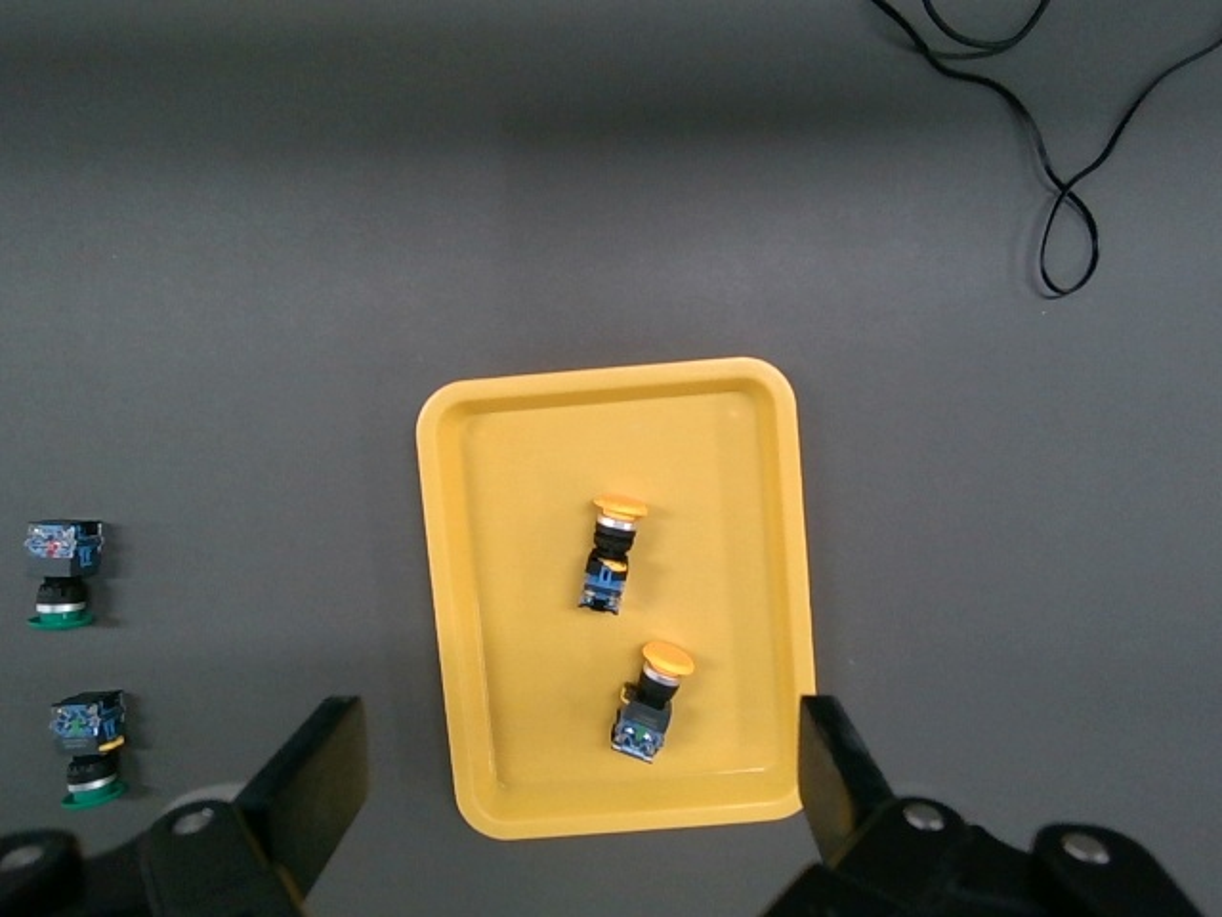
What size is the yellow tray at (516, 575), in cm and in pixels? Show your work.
Real span ≈ 33.4 cm
Opposite edges: (602, 370), (637, 829)
Apparent span = √((637 − 602)² + (829 − 370)²) = 460 px
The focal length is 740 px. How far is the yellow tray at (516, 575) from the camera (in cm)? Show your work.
Distance from the camera = focal length × real span / apparent span = 740 × 33.4 / 460 = 53.7 cm
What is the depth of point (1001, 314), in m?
0.534
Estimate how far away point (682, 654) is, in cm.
54.5
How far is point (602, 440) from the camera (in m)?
0.544
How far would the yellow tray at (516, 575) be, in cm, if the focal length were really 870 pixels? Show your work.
Distance from the camera = focal length × real span / apparent span = 870 × 33.4 / 460 = 63.2 cm
